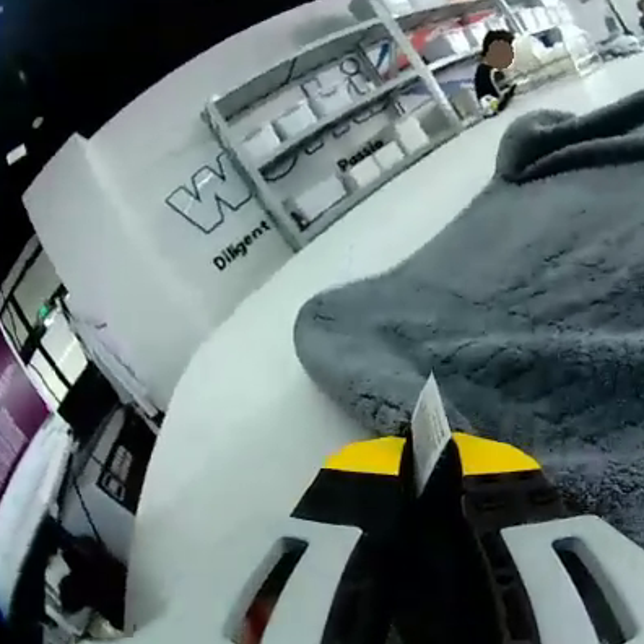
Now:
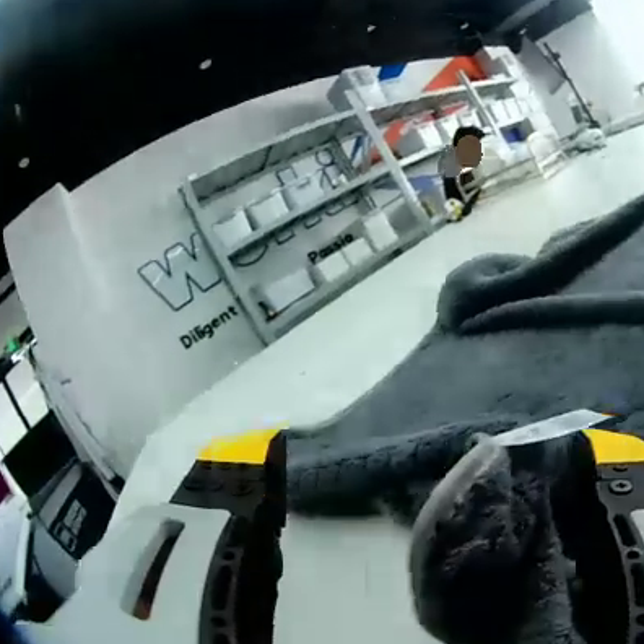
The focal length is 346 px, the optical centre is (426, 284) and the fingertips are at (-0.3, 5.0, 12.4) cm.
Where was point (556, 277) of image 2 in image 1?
[610, 128]
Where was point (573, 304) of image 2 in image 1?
[630, 143]
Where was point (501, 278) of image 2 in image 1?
[559, 126]
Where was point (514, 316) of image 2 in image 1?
[576, 155]
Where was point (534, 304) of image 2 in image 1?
[594, 145]
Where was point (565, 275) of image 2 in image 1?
[617, 128]
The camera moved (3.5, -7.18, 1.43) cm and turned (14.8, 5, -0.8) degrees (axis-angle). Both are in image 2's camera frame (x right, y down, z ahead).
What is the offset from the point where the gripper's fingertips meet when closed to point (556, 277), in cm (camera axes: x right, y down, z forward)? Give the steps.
Match in image 1: (610, 128)
Lens distortion: too large to triangulate
Estimated depth ≈ 34.1 cm
Right of the camera ≈ 13.5 cm
Down from the camera ≈ -0.7 cm
Offset = (right, down, depth) - fingertips = (13.5, -0.7, 34.1) - (-0.3, 5.0, 12.4) = (13.8, -5.7, 21.7) cm
If I closed now, would that point be between the fingertips? no
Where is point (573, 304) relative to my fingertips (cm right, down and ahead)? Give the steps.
Match in image 1: (630, 143)
Lens distortion: too large to triangulate
Estimated depth ≈ 27.8 cm
Right of the camera ≈ 12.6 cm
Down from the camera ≈ 1.8 cm
Offset = (right, down, depth) - fingertips = (12.6, 1.8, 27.8) - (-0.3, 5.0, 12.4) = (12.9, -3.2, 15.4) cm
If I closed now, would that point be between the fingertips? no
